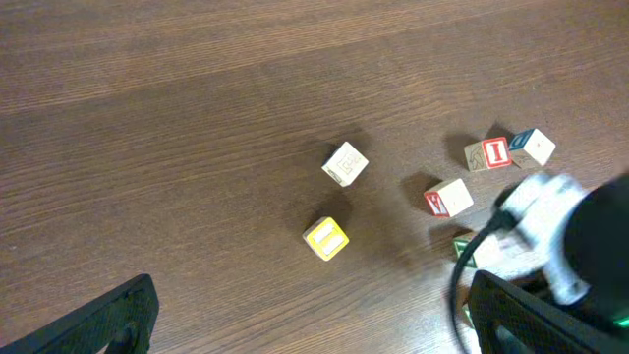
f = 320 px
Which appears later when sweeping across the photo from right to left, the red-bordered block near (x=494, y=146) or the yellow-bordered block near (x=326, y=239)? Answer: the yellow-bordered block
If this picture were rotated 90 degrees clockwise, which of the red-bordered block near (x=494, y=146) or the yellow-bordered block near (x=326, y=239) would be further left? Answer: the yellow-bordered block
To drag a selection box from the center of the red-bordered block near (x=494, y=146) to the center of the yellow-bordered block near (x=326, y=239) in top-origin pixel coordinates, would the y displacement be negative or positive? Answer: positive
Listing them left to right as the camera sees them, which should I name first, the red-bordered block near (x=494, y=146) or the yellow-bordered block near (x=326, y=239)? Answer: the yellow-bordered block
